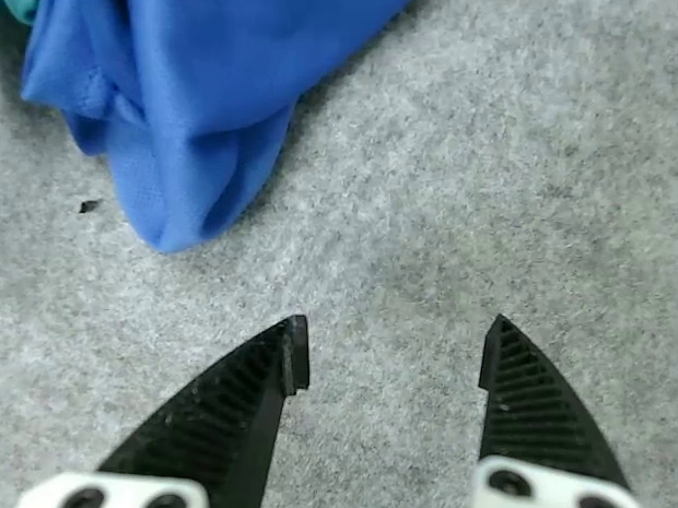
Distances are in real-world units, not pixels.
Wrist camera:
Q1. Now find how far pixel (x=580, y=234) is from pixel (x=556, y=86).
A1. 4.7 centimeters

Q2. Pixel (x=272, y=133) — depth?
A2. 14.0 centimeters

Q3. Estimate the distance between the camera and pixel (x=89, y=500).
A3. 7.1 centimeters

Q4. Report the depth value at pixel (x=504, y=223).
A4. 16.3 centimeters

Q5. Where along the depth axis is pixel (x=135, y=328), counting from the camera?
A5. 16.5 centimeters

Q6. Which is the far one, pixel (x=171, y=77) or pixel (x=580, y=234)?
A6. pixel (x=580, y=234)

